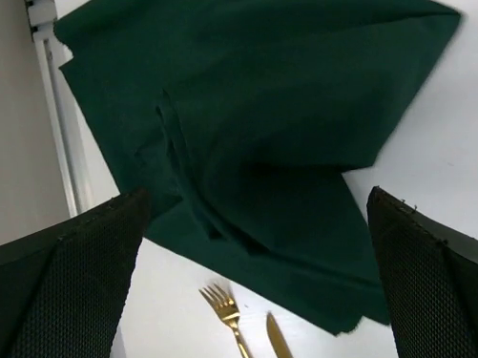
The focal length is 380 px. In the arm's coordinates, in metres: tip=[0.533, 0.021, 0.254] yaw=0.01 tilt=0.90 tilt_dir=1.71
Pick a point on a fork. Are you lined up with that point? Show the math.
Fork: pixel (223, 304)
Where the gripper would land if lowered vertically: (302, 168)
Error right in the image ~ -0.082 m
Error up in the image ~ -0.144 m
Image right, in the arm's axes = (cos(yaw), sin(yaw)) = (cos(0.01), sin(0.01)) = (1.000, 0.010)
Image up, in the arm's axes = (-sin(yaw), cos(yaw)) = (-0.010, 1.000)
Move = error right * image right + error up * image up = -0.082 * (1.000, 0.010) + (-0.144) * (-0.010, 1.000) = (-0.081, -0.145) m
Target = tip + move = (0.533, 0.021) + (-0.081, -0.145) = (0.452, -0.124) m
Distance to move = sqrt((-0.081)**2 + (-0.145)**2) = 0.166 m
Lined up (within 0.02 m)? 0.166 >= 0.02, so no
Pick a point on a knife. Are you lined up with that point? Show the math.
Knife: pixel (280, 347)
Where the gripper would land if lowered vertically: (302, 168)
Error right in the image ~ -0.022 m
Error up in the image ~ -0.186 m
Image right, in the arm's axes = (cos(yaw), sin(yaw)) = (cos(0.01), sin(0.01)) = (1.000, 0.010)
Image up, in the arm's axes = (-sin(yaw), cos(yaw)) = (-0.010, 1.000)
Move = error right * image right + error up * image up = -0.022 * (1.000, 0.010) + (-0.186) * (-0.010, 1.000) = (-0.020, -0.186) m
Target = tip + move = (0.533, 0.021) + (-0.020, -0.186) = (0.513, -0.165) m
Distance to move = sqrt((-0.020)**2 + (-0.186)**2) = 0.187 m
Lined up (within 0.02 m)? 0.187 >= 0.02, so no
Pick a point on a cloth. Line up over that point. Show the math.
Cloth: pixel (288, 4)
Where the gripper would land if lowered vertically: (302, 168)
Error right in the image ~ -0.010 m
Error up in the image ~ 0.153 m
Image right, in the arm's axes = (cos(yaw), sin(yaw)) = (cos(0.01), sin(0.01)) = (1.000, 0.010)
Image up, in the arm's axes = (-sin(yaw), cos(yaw)) = (-0.010, 1.000)
Move = error right * image right + error up * image up = -0.010 * (1.000, 0.010) + 0.153 * (-0.010, 1.000) = (-0.012, 0.153) m
Target = tip + move = (0.533, 0.021) + (-0.012, 0.153) = (0.521, 0.174) m
Distance to move = sqrt((-0.012)**2 + 0.153**2) = 0.153 m
Lined up already (within 0.02 m)? 0.153 >= 0.02, so no
